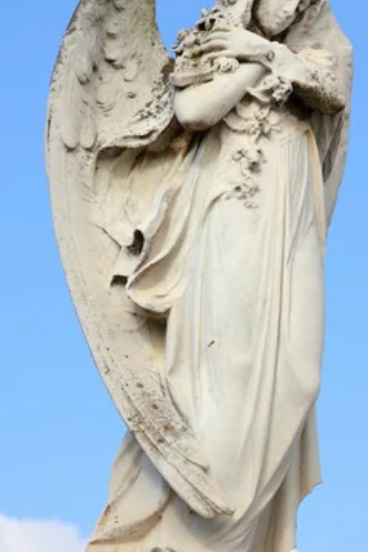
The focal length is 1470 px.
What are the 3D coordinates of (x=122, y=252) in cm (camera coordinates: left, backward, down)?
(29, -703, -11)

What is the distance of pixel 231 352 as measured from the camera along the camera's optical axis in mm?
6488

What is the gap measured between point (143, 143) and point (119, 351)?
3.60 feet

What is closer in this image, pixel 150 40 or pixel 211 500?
pixel 211 500

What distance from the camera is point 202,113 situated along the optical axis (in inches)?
273

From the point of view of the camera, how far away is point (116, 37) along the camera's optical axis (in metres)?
7.47

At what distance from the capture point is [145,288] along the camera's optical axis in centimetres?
686

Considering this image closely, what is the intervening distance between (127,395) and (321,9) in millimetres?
2333

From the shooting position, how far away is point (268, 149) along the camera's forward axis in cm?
697

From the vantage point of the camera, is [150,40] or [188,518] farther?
[150,40]

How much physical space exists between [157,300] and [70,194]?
2.52 feet

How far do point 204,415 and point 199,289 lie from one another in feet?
2.04

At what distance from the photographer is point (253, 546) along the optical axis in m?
6.65

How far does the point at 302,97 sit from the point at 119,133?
3.04ft

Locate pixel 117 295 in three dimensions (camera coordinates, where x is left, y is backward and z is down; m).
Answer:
(0.31, -6.96, 0.09)

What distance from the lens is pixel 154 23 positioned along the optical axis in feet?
24.8

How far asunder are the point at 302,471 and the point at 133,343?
0.99 m

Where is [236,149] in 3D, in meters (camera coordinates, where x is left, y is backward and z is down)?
(-0.25, -6.96, -0.60)

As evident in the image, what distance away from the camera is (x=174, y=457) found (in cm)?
631

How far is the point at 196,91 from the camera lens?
6.99 meters
